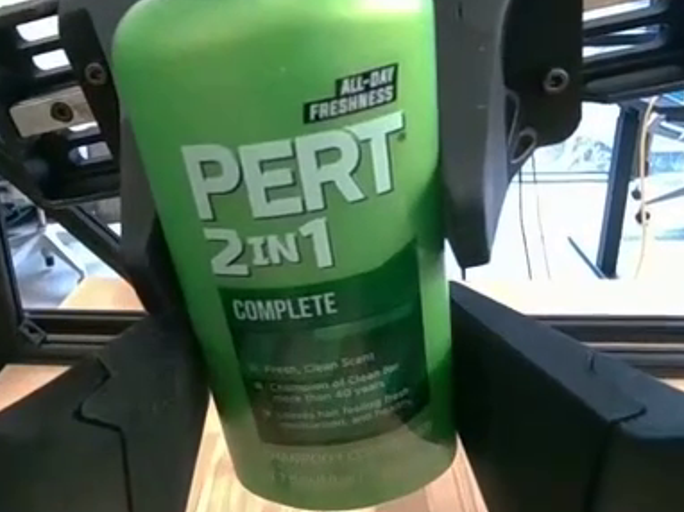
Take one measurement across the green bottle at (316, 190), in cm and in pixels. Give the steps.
Real size ~ 3.6 cm
Opposite edges: (155, 200), (439, 184)
Size in pixels = sqrt((439 - 155)**2 + (200 - 184)**2) = 284 px
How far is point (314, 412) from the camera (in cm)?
7.9
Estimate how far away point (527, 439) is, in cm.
7.3
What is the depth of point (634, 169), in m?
2.31
